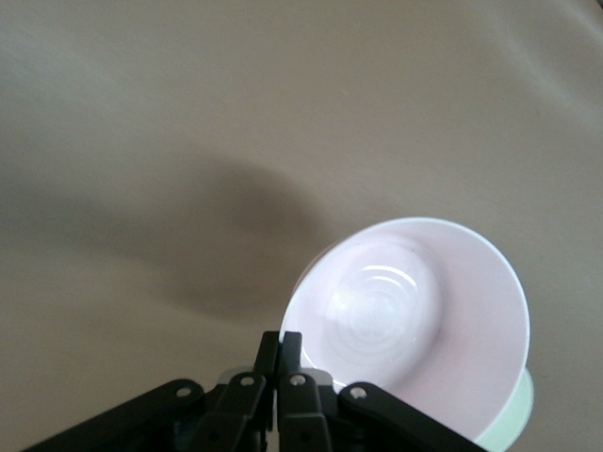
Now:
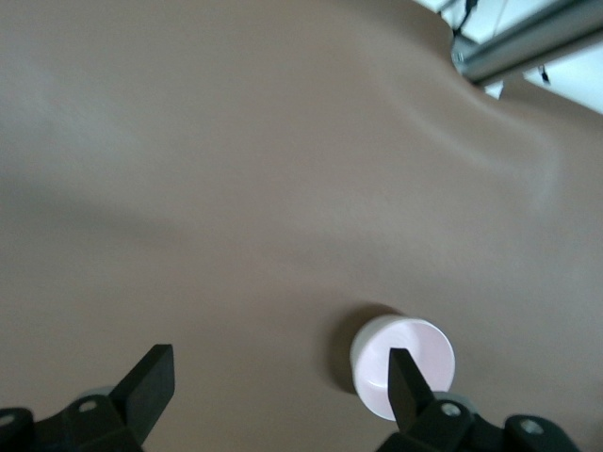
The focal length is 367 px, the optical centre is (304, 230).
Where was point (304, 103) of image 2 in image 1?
[370, 36]
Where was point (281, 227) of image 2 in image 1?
[327, 217]
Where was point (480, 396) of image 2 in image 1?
[556, 430]
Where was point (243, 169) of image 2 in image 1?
[278, 133]
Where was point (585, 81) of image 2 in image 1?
out of view
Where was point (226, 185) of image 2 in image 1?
[253, 154]
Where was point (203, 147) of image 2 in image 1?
[221, 97]
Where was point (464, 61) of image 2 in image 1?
out of view
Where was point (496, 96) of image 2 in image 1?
out of view
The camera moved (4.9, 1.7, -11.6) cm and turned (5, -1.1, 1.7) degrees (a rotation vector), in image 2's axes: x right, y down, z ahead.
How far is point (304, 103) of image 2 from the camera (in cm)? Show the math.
Same point in image 1: (370, 36)
Lens distortion: small
With the camera's turn undone = (370, 36) rotated by (-5, 1.1, -1.7) degrees = (369, 73)
Shift in x = 369 - 304 = 65 px
Pixels from centre = 369 - 304 = 65 px
Depth = (focal length × move right - pixels from centre × move ahead) / shift = (367 × 4.9 - 65 × (-11.6)) / 65 = (1798.3 - (-754)) / 65 = 2552.3 / 65 = 39.3 cm
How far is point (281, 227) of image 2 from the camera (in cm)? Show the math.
Same point in image 1: (327, 217)
Lens distortion: small
With the camera's turn undone = (327, 217) rotated by (-5, 1.1, -1.7) degrees = (334, 248)
Shift in x = 334 - 281 = 53 px
Pixels from centre = 334 - 304 = 30 px
Depth = (focal length × move right - pixels from centre × move ahead) / shift = (367 × 4.9 - 30 × (-11.6)) / 53 = (1798.3 - (-348)) / 53 = 2146.3 / 53 = 40.5 cm
